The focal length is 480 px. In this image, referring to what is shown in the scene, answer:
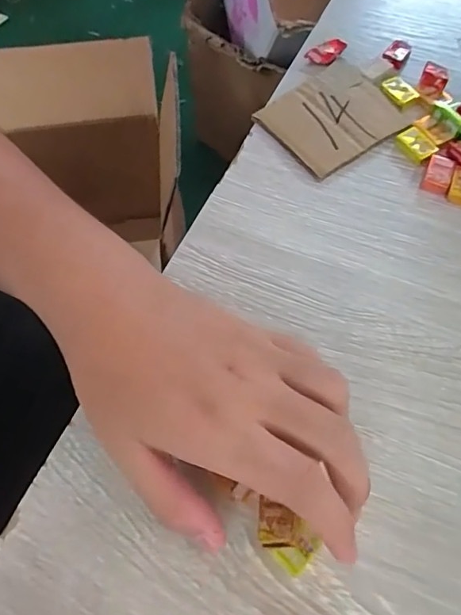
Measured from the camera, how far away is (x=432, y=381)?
257 mm

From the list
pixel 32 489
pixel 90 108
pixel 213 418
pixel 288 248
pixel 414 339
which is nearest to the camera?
pixel 213 418

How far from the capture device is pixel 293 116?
0.340m

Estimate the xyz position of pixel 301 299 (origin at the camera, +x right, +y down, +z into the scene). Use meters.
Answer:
(0.043, -0.006, 0.282)

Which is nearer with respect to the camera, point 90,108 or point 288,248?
point 288,248

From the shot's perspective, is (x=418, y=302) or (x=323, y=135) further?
(x=323, y=135)

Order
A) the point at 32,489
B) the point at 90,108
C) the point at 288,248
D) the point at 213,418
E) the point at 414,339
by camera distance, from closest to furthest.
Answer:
the point at 213,418, the point at 32,489, the point at 414,339, the point at 288,248, the point at 90,108

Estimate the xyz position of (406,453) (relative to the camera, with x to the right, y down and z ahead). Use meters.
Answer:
(0.088, 0.072, 0.242)

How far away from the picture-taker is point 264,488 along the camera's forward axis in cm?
18.9

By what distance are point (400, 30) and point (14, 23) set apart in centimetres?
172.7

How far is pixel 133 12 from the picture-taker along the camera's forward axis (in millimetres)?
1536

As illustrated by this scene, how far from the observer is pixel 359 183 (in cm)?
31.9

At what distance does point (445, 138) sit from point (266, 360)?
0.717ft

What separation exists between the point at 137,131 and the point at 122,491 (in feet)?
2.442

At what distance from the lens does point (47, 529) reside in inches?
9.21

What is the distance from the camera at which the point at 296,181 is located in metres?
0.322

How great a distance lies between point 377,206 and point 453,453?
0.511 ft

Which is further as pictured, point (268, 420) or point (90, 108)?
point (90, 108)

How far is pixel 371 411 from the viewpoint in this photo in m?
0.251

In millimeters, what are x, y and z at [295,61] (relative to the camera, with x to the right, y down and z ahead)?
(53, -201, 370)

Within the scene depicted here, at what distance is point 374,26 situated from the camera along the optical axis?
15.33 inches

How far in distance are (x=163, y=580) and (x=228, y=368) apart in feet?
0.329

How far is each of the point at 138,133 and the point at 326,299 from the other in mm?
687
